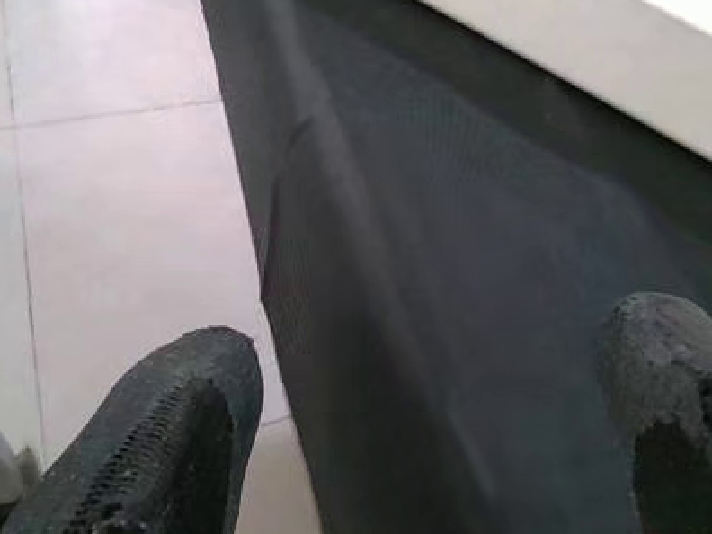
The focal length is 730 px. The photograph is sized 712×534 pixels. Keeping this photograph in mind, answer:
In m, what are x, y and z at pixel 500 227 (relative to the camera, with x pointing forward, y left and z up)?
(0.182, -0.036, 0.010)

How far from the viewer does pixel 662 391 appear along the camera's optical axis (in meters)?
0.08

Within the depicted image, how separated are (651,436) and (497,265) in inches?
3.75

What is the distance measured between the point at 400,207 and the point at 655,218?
6.8 cm

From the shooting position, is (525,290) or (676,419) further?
(525,290)

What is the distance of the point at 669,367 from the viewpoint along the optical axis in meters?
0.08

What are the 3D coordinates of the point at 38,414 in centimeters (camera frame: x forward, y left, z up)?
(86.0, 37.5, -17.4)

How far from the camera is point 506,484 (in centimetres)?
14.2

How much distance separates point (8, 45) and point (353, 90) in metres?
1.14

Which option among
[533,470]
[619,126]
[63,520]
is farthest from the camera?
[619,126]

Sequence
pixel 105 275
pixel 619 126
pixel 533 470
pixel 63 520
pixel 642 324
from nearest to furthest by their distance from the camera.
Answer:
pixel 63 520
pixel 642 324
pixel 533 470
pixel 619 126
pixel 105 275

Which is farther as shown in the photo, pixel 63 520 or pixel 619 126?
pixel 619 126

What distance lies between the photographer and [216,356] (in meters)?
0.08

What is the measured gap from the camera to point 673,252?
18.5 cm

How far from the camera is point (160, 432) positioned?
0.245 feet

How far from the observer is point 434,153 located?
0.626 ft

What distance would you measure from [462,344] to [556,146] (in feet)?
0.23

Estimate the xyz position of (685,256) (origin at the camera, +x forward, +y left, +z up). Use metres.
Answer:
(0.185, -0.085, 0.003)

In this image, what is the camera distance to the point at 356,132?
19.1cm

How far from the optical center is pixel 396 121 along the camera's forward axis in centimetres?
19.4

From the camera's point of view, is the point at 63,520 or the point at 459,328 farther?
the point at 459,328

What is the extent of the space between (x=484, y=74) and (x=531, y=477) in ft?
0.38
